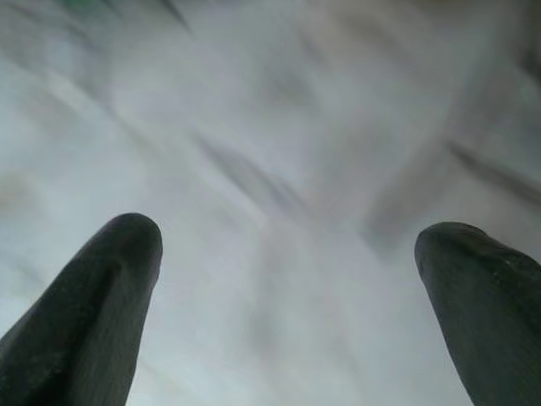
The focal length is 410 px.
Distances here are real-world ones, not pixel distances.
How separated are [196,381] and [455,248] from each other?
71.2 cm

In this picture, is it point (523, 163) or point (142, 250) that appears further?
point (523, 163)

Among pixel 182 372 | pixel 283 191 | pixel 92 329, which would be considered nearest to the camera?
pixel 92 329

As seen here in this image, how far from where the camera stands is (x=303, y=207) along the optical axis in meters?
0.834

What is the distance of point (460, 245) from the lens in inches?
3.39

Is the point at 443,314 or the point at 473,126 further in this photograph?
the point at 473,126

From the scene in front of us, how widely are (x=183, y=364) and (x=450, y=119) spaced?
735mm

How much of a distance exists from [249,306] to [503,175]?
0.563 meters

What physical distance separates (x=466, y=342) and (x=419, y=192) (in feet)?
2.555

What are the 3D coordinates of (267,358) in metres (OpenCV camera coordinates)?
(-0.006, 0.277, 0.713)

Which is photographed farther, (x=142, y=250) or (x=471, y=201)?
(x=471, y=201)

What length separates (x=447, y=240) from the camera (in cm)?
9.2

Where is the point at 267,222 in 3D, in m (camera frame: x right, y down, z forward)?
(-0.007, 0.040, 0.831)

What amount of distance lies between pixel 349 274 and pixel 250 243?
0.204m

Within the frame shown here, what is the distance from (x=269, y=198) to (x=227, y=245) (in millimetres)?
132

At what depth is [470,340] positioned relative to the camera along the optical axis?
78 mm

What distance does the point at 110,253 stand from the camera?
0.253 ft

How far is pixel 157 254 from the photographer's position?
0.099 metres

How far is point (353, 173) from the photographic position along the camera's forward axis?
85.3 centimetres

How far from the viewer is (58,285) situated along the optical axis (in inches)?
2.61

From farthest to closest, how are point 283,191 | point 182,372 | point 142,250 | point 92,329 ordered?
point 283,191 > point 182,372 > point 142,250 > point 92,329

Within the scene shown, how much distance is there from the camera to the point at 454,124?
869 millimetres

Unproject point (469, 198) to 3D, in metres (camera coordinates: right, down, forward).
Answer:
(0.391, -0.009, 0.798)
